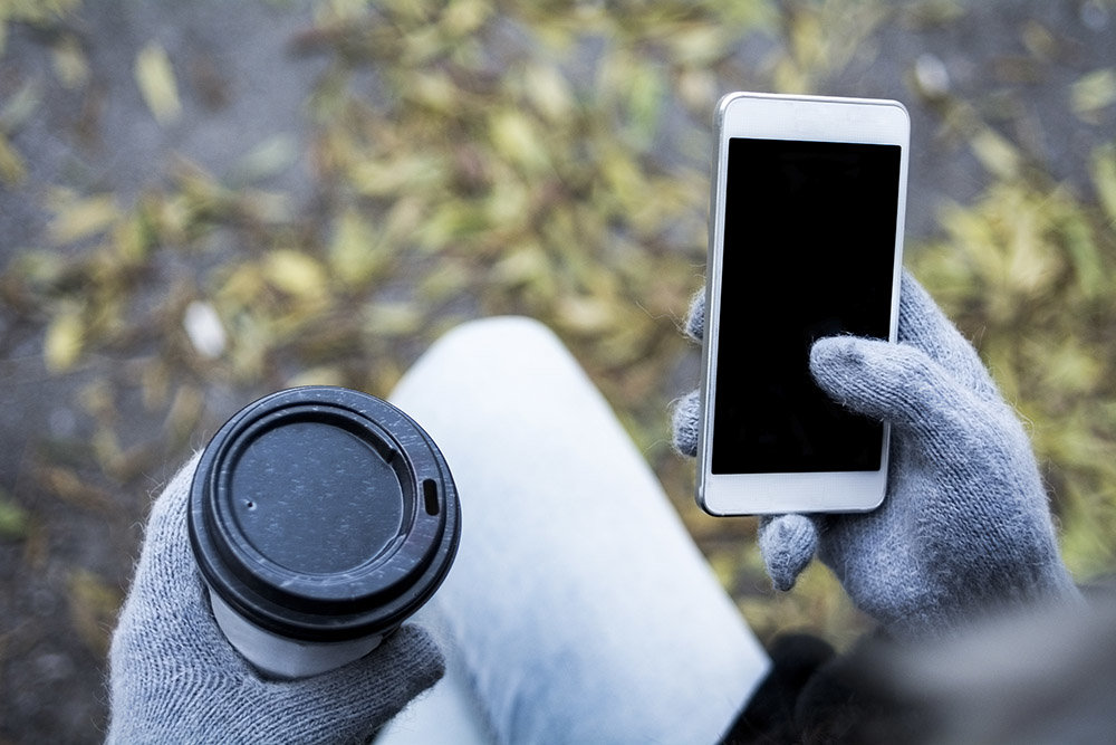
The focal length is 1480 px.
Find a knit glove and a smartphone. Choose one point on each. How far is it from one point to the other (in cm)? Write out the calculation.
Knit glove: at (932, 487), depth: about 51.7 cm
Smartphone: at (797, 297), depth: about 53.0 cm
Gap in the image plane: about 8.1 cm
Depth gap = 53.0 - 51.7 = 1.3 cm
Straight-line distance = sqrt(gap in the image plane^2 + depth gap^2) = sqrt(8.1^2 + 1.3^2) = 8.2 cm
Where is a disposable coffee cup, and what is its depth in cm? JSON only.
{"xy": [320, 527], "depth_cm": 43.8}
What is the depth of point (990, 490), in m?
0.504
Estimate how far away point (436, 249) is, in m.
0.771
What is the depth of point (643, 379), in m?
0.763
